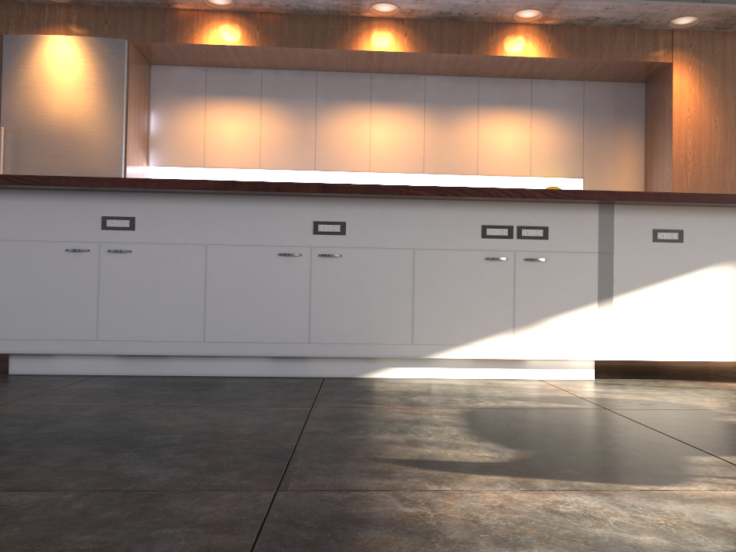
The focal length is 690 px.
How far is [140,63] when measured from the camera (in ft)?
19.3

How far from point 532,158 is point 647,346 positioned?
10.1ft

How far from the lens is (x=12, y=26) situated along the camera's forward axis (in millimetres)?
5597

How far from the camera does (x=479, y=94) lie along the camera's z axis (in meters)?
6.19

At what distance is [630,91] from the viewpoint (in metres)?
6.22

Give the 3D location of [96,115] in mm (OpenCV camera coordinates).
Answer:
(-2134, -1260, 5525)

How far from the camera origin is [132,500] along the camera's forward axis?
1343mm

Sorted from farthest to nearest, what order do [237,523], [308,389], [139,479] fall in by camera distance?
[308,389] > [139,479] > [237,523]

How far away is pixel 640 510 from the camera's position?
1287mm

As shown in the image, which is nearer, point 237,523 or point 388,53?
point 237,523

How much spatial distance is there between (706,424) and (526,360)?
132cm

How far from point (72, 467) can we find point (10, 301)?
2.13m

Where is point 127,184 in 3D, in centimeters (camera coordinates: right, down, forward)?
(-115, -43, 334)

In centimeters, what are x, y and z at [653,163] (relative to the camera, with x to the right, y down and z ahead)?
(254, -100, 601)

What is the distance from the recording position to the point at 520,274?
3.47 meters

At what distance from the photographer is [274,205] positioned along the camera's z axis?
3.46 m

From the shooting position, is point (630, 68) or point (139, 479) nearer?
point (139, 479)

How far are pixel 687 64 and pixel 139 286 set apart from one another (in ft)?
15.7

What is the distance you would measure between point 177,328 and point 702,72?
15.7 ft

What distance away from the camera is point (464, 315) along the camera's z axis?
11.3 feet

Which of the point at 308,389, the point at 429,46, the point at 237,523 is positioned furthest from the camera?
the point at 429,46

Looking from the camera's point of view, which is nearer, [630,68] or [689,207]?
[689,207]

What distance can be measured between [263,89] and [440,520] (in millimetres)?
5468
